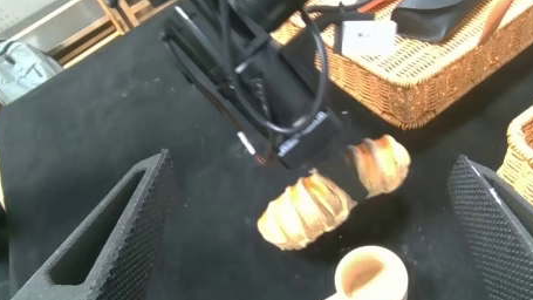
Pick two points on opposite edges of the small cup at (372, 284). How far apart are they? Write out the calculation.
Actual span: about 5.5 cm
Edge pixels: (335, 280), (407, 289)
Span in pixels = sqrt((407 - 335)^2 + (289 - 280)^2) = 73 px
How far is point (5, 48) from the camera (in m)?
1.726
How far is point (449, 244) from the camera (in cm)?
33.3
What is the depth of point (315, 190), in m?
0.315
